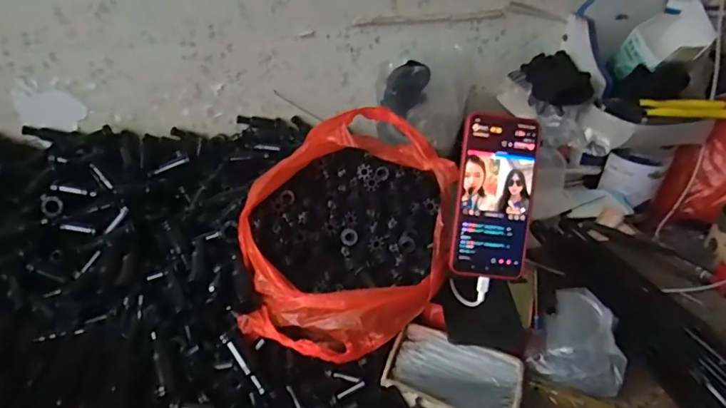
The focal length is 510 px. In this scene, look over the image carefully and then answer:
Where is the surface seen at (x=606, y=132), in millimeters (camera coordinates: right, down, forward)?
(375, -110, 779)

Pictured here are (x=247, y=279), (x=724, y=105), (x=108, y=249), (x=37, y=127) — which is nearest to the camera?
(x=247, y=279)

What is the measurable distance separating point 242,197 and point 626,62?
0.691 metres

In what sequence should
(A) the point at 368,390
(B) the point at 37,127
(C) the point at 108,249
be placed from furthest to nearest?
1. (B) the point at 37,127
2. (C) the point at 108,249
3. (A) the point at 368,390

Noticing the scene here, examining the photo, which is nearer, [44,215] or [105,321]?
[105,321]

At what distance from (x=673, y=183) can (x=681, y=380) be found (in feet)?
1.395

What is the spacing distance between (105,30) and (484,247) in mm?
550

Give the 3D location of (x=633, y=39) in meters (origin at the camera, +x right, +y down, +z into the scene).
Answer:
(0.456, -0.277, 0.851)

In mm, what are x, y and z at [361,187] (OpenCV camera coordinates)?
(-2, -19, 584)

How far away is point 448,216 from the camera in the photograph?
0.518 meters

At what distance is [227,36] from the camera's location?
2.301 feet

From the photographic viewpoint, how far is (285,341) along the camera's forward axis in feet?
1.546

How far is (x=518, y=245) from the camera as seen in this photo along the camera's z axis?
514mm

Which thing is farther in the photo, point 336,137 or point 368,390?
point 336,137

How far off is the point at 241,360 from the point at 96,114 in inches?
17.81

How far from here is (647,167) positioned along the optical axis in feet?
2.608

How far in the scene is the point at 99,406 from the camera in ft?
1.357

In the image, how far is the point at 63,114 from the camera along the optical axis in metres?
0.692

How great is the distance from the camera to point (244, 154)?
2.431 ft

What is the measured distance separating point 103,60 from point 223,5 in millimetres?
177

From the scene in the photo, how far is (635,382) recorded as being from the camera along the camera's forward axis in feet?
1.731

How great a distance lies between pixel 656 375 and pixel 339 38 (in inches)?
23.31

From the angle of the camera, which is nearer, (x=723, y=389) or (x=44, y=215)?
(x=723, y=389)
